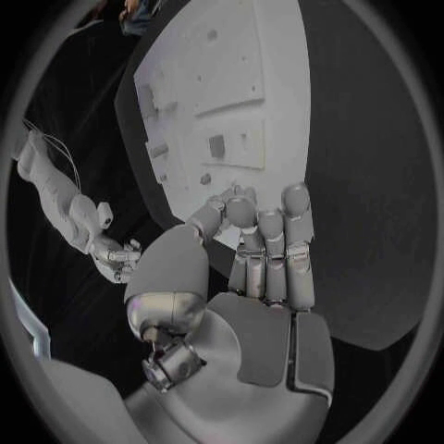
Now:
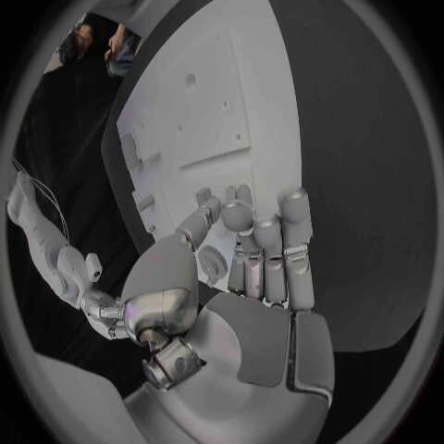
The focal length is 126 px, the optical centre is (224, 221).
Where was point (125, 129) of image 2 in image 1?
[142, 81]
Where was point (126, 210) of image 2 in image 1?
[138, 163]
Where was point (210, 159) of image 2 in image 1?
[225, 108]
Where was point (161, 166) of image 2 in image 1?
[177, 115]
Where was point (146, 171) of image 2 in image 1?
[161, 120]
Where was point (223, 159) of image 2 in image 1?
[238, 109]
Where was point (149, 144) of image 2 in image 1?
[167, 93]
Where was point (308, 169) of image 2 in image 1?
[318, 129]
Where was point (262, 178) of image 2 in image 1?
[273, 130]
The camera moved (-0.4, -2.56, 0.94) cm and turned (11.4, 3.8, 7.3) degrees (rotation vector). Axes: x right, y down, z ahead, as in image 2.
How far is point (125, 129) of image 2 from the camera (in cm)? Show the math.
In image 1: (142, 81)
Lens distortion: too large to triangulate
Estimated depth: about 21.0 cm
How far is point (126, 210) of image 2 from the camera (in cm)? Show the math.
In image 1: (138, 163)
Lens distortion: too large to triangulate
Estimated depth: about 44.3 cm
